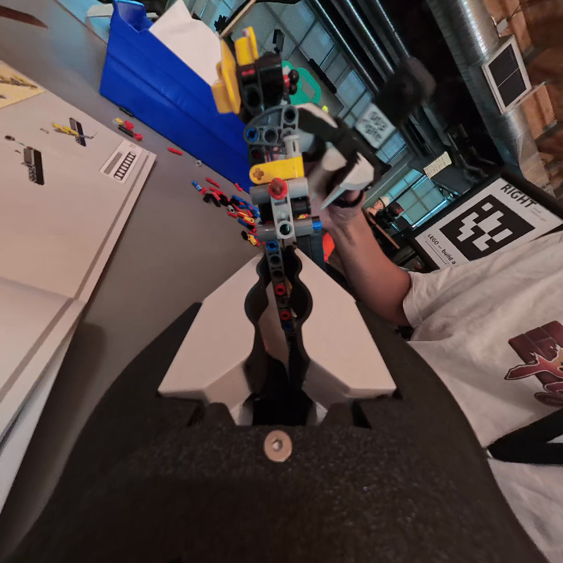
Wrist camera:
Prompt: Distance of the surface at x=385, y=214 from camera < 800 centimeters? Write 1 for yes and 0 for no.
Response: 1

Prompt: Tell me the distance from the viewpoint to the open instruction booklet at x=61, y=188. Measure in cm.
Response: 18.0 centimeters.

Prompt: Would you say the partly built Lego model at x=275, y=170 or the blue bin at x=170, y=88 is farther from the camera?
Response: The blue bin.

